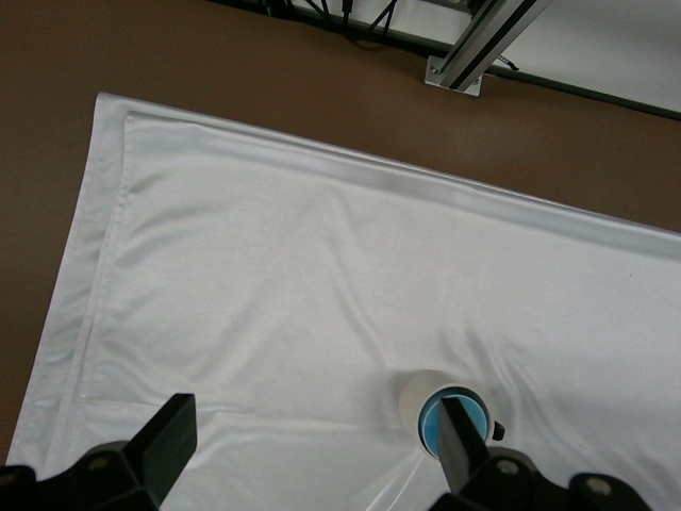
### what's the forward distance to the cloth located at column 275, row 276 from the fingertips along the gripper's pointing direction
366 mm

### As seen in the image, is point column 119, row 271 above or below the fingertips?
above

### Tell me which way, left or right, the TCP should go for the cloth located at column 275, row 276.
left

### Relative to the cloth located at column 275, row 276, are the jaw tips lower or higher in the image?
lower

